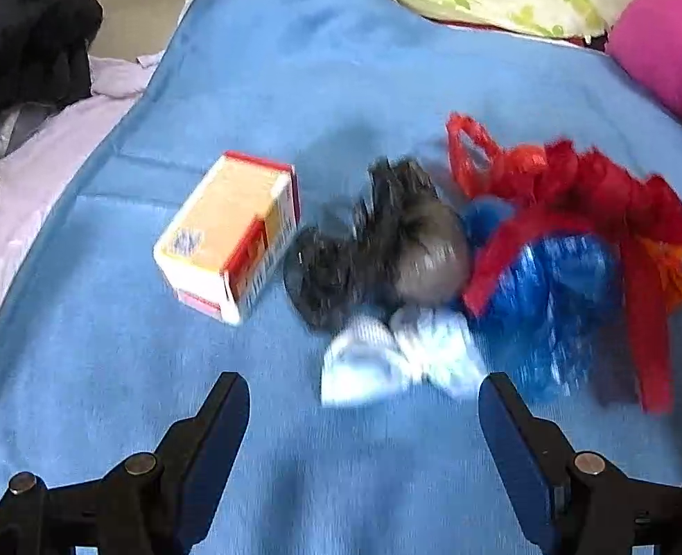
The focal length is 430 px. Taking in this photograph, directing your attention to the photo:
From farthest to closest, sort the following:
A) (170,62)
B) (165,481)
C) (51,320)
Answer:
(170,62)
(51,320)
(165,481)

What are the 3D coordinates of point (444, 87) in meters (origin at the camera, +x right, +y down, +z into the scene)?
(0.107, -0.200, 0.409)

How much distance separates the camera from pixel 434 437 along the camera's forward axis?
7.41 inches

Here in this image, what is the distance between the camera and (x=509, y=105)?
0.387m

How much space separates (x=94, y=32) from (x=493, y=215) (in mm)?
625

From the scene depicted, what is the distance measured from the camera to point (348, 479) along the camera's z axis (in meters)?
0.176

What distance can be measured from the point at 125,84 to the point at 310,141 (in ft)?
0.969

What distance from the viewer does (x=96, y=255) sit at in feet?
0.848

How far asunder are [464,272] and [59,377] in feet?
0.741

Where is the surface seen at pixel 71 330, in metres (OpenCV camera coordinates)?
(-0.164, 0.033, 0.221)

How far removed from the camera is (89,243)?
266 millimetres

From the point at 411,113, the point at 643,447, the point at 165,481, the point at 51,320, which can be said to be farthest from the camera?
the point at 411,113

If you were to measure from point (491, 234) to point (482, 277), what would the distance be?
2.3 cm

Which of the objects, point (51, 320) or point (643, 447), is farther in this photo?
point (51, 320)

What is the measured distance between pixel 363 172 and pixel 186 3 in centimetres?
43.5

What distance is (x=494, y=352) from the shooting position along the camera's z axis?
197 mm

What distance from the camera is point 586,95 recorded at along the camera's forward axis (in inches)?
16.74

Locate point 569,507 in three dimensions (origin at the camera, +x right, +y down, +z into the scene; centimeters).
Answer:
(4.3, 4.4, 6.4)

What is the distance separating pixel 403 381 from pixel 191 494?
126 millimetres

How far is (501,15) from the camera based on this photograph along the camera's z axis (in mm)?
644

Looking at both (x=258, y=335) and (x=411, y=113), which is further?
(x=411, y=113)

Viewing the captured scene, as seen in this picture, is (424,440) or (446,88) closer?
(424,440)

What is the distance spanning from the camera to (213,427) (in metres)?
0.089
